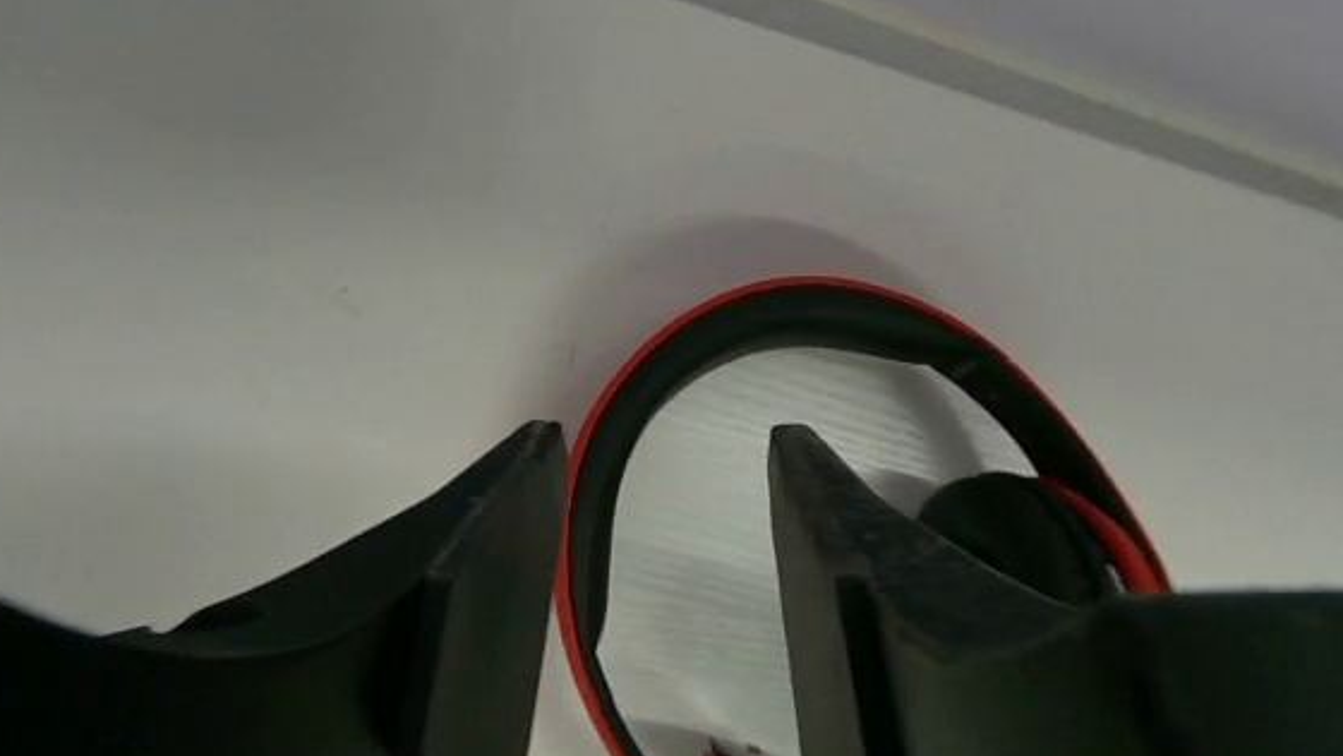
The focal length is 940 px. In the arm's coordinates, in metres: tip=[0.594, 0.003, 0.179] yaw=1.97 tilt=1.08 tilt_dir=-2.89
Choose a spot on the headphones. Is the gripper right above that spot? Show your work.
Headphones: pixel (1058, 529)
Spot straight below the gripper: (557, 470)
Offset right in the picture ≈ 0.130 m
Offset up in the picture ≈ -0.018 m
Picture right, in the arm's axes = (cos(yaw), sin(yaw)) = (cos(1.97), sin(1.97)) = (-0.389, 0.921)
Picture up, in the arm's axes = (-sin(yaw), cos(yaw)) = (-0.921, -0.389)
Move = offset right × picture right + offset up × picture up = 0.130 × (-0.389, 0.921) + (-0.018) × (-0.921, -0.389) = (-0.034, 0.127) m
New position = tip + move = (0.594, 0.003) + (-0.034, 0.127) = (0.560, 0.130) m
Length of the move = √((-0.034)² + 0.127²) = 0.131 m
Lined up (within 0.02 m)? 0.131 ≥ 0.02, so no
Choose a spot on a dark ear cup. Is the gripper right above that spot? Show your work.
Dark ear cup: pixel (1006, 517)
Spot straight below the gripper: (557, 470)
Offset right in the picture ≈ 0.121 m
Offset up in the picture ≈ -0.015 m
Picture right, in the arm's axes = (cos(yaw), sin(yaw)) = (cos(1.97), sin(1.97)) = (-0.389, 0.921)
Picture up, in the arm's axes = (-sin(yaw), cos(yaw)) = (-0.921, -0.389)
Move = offset right × picture right + offset up × picture up = 0.121 × (-0.389, 0.921) + (-0.015) × (-0.921, -0.389) = (-0.033, 0.117) m
New position = tip + move = (0.594, 0.003) + (-0.033, 0.117) = (0.561, 0.120) m
Length of the move = √((-0.033)² + 0.117²) = 0.122 m
Lined up (within 0.02 m)? 0.122 ≥ 0.02, so no
